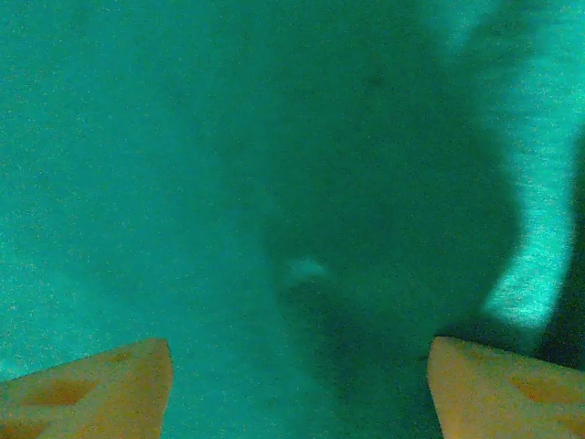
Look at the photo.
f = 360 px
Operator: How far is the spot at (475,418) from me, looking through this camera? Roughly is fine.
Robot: 7 centimetres
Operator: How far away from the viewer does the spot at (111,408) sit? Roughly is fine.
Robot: 7 centimetres
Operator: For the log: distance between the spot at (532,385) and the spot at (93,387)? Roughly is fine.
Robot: 9 centimetres
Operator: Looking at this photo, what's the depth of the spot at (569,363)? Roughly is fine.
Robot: 8 centimetres
